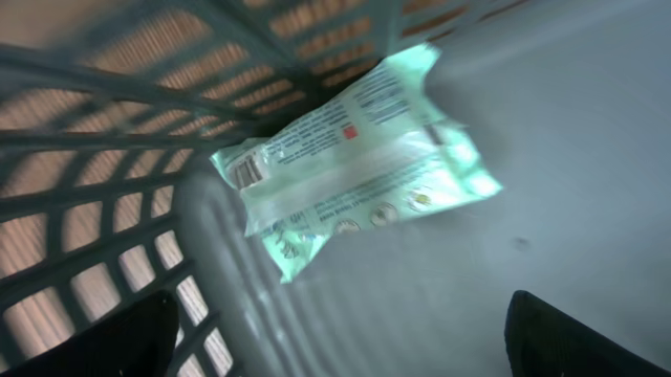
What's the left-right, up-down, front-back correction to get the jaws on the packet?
0.016 m right, 0.013 m up, 0.074 m forward
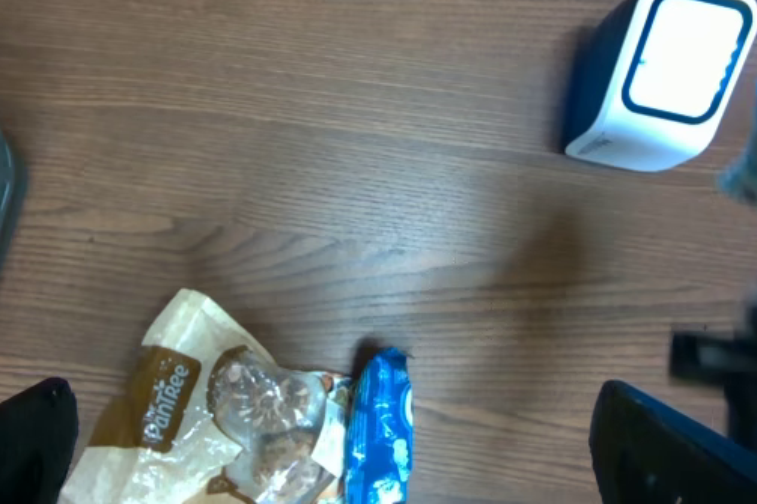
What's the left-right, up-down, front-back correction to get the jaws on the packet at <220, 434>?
0.077 m left, 0.209 m down, 0.179 m forward
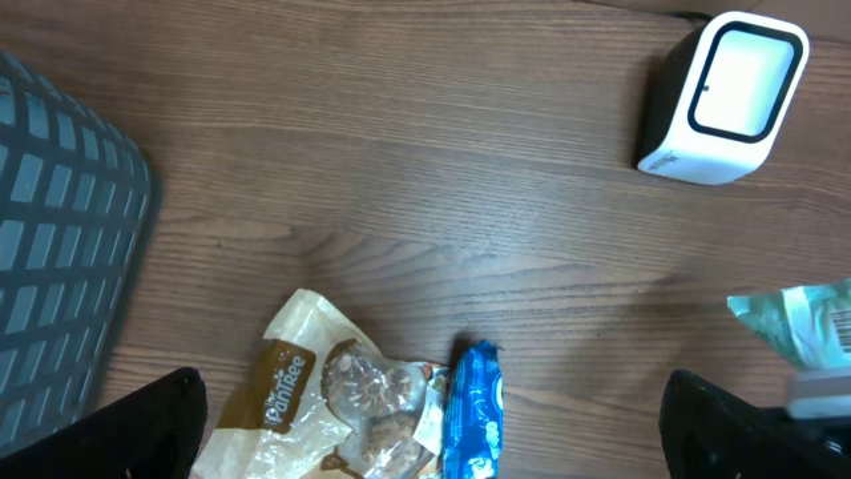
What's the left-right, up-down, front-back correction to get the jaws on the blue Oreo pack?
0.037 m right, 0.205 m down, 0.182 m forward
